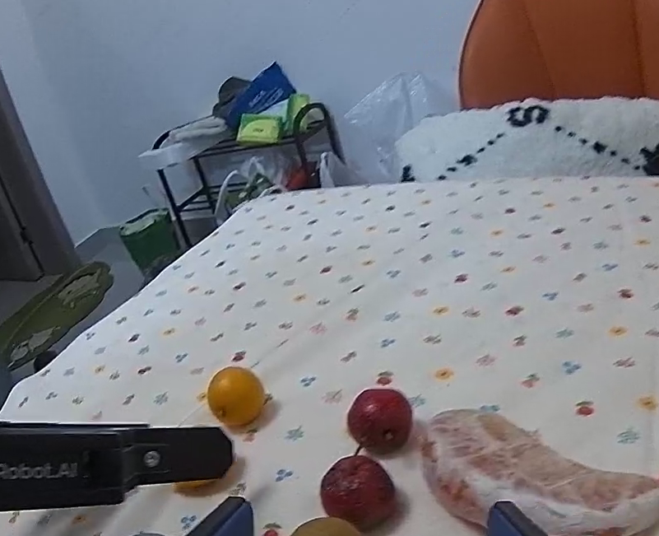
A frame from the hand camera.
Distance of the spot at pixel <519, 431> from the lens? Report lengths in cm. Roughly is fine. 20 cm
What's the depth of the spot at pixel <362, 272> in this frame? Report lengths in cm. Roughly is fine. 36 cm
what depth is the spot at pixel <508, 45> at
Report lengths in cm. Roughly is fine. 73 cm
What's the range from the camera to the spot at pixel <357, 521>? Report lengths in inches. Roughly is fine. 7 in
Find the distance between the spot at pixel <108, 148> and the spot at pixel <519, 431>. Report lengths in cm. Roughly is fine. 263 cm
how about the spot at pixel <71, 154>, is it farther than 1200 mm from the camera Yes
